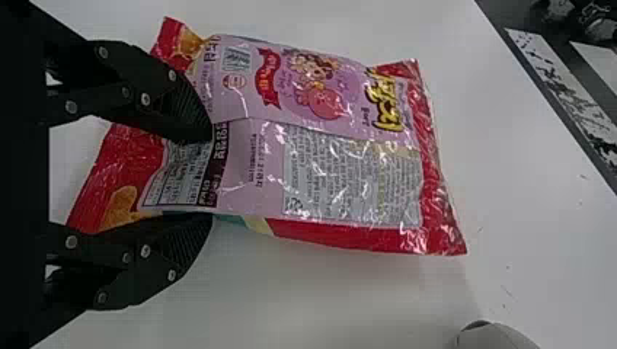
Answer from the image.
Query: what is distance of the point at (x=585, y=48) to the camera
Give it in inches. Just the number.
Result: 104.1
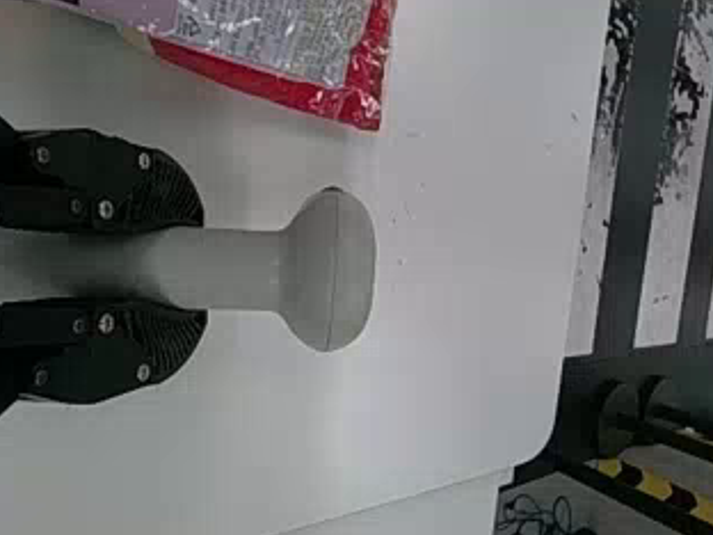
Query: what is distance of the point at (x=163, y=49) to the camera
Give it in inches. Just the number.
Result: 8.8
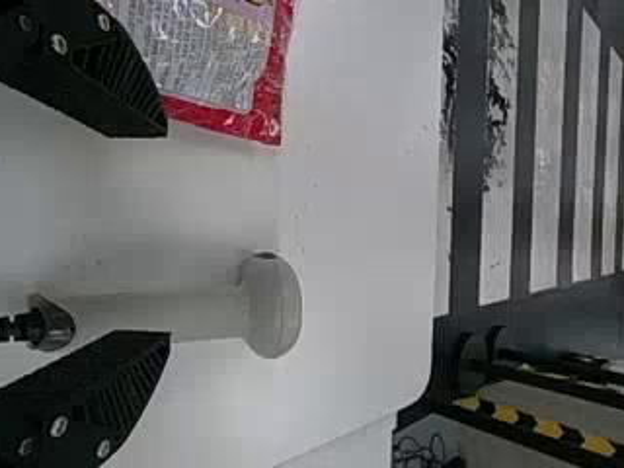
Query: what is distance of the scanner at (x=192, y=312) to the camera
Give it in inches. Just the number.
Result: 9.4
